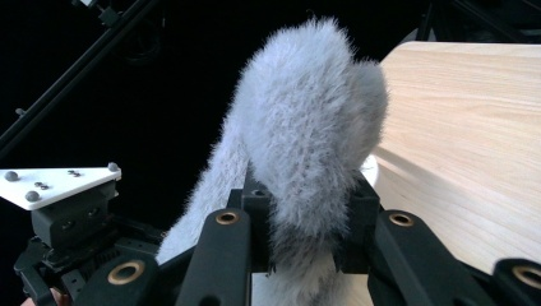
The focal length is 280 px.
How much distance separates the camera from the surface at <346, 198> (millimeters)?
approximately 77mm
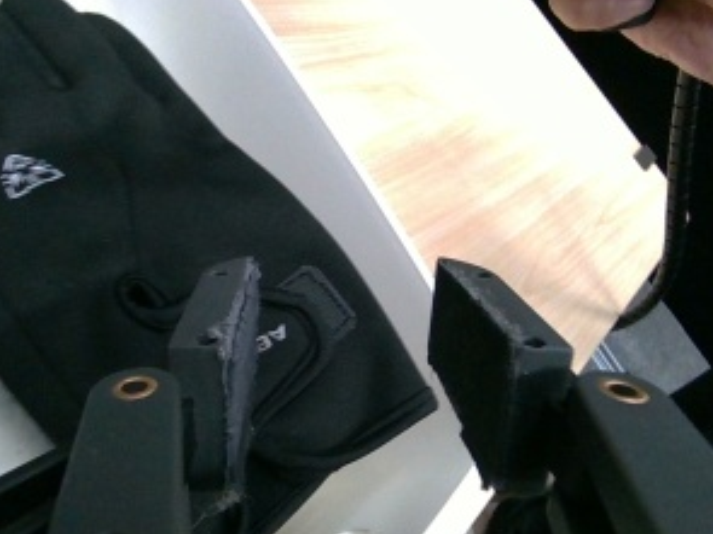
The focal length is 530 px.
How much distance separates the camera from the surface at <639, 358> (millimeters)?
approximately 1595mm
